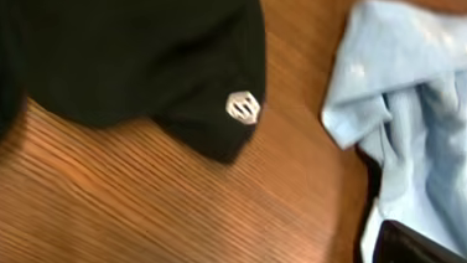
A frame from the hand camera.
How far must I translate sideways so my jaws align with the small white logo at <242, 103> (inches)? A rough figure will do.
1 in right
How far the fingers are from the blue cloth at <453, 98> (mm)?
242 mm
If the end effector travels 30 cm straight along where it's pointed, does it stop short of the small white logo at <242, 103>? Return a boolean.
false
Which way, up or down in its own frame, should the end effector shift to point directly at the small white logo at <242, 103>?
down
